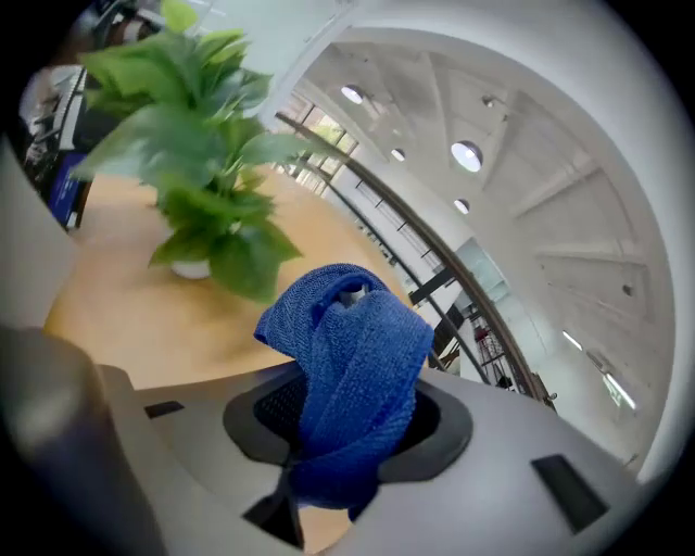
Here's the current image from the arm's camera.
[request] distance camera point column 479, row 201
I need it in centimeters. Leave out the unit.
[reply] 444.5
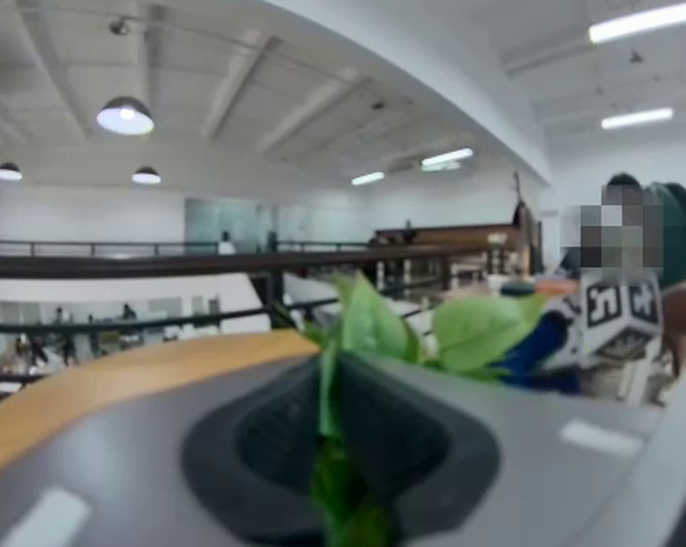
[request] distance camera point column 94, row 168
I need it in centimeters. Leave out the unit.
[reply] 392.4
